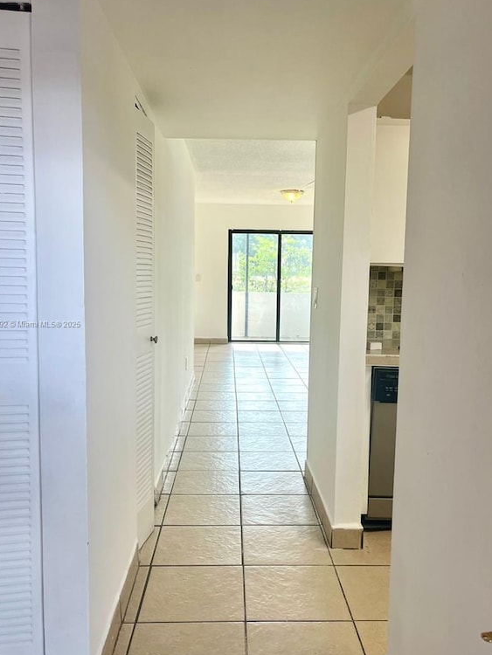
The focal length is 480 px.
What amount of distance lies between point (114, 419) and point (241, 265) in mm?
6985

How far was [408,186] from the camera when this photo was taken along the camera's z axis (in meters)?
1.44

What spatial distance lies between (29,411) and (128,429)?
0.64 meters

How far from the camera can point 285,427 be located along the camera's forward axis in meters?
4.16

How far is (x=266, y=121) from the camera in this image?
8.43 ft

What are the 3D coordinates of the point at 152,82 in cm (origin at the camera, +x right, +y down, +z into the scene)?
(-40, -106, 205)

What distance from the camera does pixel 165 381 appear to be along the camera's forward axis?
3.28 meters

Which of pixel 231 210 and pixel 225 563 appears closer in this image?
pixel 225 563

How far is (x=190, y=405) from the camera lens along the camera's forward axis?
472cm

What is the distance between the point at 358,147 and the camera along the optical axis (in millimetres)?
2169

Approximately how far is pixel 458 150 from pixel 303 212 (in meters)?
7.47

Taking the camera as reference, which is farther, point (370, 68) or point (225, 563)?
point (225, 563)

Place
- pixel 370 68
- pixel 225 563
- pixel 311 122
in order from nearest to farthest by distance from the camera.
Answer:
pixel 370 68 < pixel 225 563 < pixel 311 122

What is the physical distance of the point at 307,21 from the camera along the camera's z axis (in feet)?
4.90

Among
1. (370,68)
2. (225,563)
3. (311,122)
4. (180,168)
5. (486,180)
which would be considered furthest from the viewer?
(180,168)

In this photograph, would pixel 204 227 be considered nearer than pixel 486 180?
No

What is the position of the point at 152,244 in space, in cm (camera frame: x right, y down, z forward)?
(-47, -42, 242)

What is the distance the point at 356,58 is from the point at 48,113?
1159 mm

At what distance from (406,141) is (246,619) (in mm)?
2327

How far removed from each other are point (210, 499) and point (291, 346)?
5.90 m

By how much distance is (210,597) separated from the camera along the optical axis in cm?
199

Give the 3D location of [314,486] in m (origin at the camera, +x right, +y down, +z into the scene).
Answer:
(0.41, 0.95, 2.87)

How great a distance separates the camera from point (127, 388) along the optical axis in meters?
1.93
